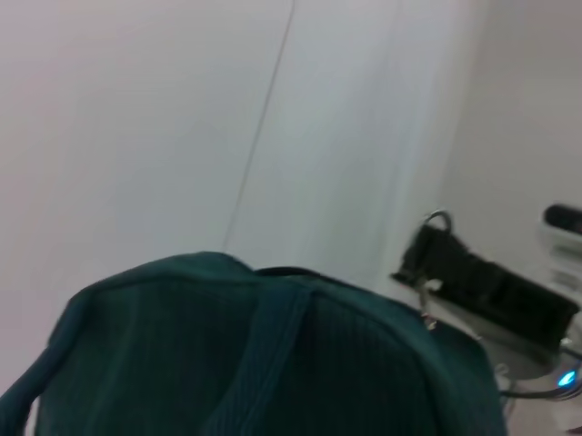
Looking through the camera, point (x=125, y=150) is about 0.521 metres away.
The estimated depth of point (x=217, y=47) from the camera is 0.601 metres.
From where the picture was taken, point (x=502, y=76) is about 1.505 metres away.
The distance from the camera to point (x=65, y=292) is 0.499 metres.
